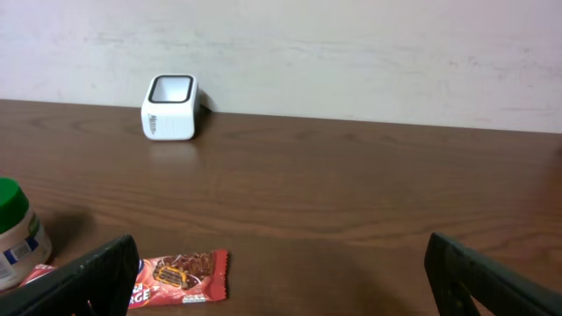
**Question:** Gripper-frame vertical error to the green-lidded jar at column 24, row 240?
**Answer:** Go 10.1 centimetres down.

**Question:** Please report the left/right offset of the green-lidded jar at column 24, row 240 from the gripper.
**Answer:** For the green-lidded jar at column 24, row 240: 22.7 centimetres left.

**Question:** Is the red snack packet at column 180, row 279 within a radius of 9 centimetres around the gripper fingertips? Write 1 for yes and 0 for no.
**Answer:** 0

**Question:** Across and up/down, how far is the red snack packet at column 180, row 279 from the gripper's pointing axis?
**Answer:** Shift 9.0 centimetres left and 13.7 centimetres down.

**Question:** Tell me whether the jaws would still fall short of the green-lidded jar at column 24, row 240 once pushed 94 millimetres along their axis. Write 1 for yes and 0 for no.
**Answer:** 1

